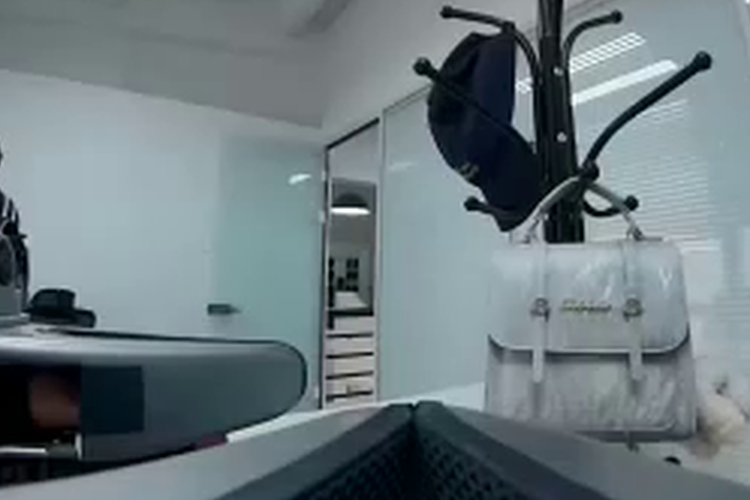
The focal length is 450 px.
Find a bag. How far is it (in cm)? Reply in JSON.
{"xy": [588, 338], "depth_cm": 39.6}
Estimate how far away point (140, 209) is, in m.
2.801
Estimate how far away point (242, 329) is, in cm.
306.5
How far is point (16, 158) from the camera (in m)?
2.358
